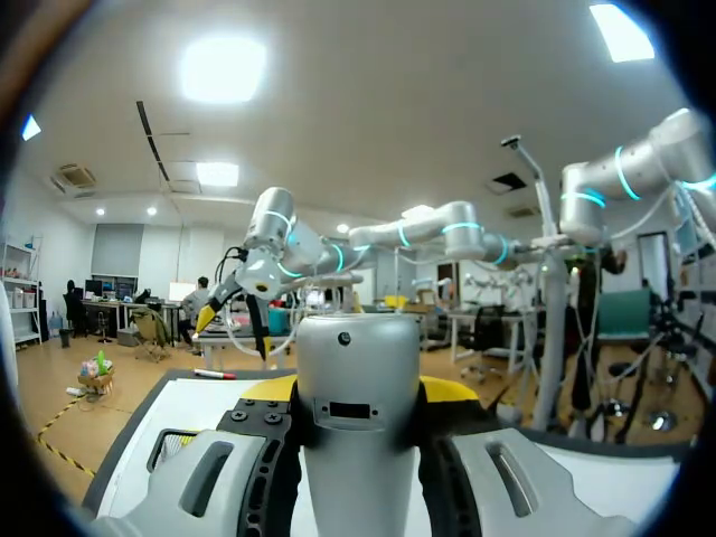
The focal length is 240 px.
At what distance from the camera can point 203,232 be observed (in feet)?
13.411

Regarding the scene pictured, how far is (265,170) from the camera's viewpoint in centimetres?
276.2

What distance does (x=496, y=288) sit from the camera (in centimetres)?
324.5

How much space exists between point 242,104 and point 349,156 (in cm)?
140.9

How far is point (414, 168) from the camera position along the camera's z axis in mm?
2759

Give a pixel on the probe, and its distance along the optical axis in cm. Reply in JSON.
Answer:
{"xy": [354, 387], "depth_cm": 7.2}

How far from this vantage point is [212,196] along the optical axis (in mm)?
3194

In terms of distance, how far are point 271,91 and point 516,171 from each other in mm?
2978

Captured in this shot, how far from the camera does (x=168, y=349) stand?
113.42 inches

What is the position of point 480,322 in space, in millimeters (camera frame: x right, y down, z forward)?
(1387, 546, 2550)

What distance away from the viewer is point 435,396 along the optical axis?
0.267ft

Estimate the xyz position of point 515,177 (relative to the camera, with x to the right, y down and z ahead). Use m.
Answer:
(2.089, -1.378, 2.582)

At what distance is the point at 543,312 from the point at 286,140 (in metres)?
4.604

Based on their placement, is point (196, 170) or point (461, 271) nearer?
point (196, 170)

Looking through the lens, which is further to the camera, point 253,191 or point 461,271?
point 461,271

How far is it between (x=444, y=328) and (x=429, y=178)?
3003 mm

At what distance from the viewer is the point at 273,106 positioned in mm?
1634

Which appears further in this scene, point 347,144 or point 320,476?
point 347,144
